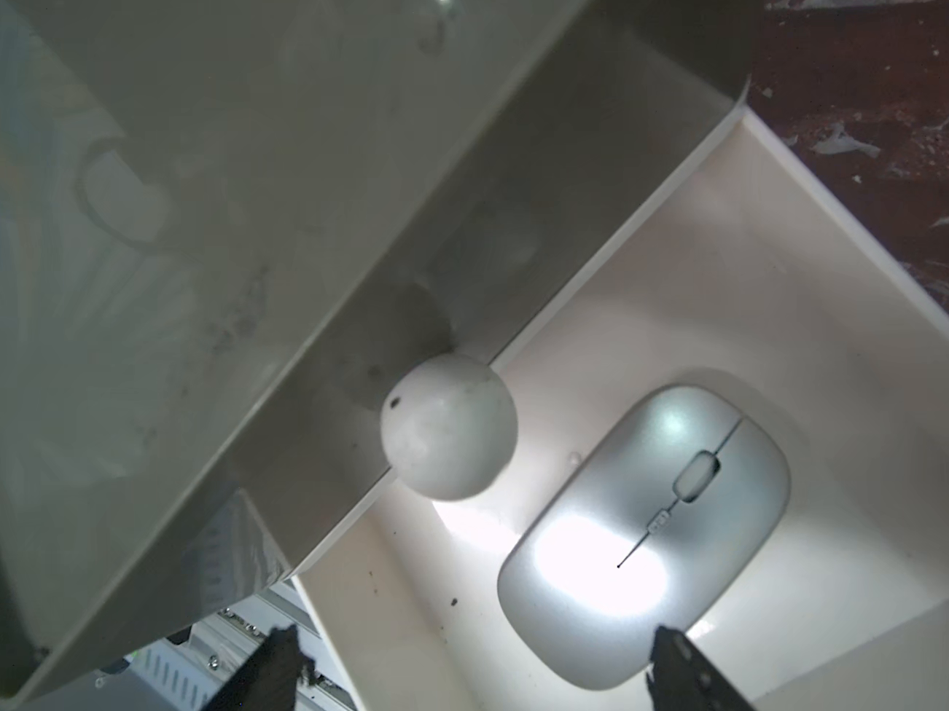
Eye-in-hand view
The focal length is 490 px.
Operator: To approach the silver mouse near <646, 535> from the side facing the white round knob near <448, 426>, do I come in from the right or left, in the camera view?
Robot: Left.
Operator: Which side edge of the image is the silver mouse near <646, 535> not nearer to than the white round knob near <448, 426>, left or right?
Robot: Left.
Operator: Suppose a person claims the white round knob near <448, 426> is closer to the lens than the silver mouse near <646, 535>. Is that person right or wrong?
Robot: Right.
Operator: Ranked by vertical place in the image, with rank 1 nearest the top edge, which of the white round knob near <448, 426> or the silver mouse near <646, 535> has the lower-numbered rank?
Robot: The white round knob.
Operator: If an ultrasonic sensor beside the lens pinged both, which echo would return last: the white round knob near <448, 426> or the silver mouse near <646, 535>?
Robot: The silver mouse.
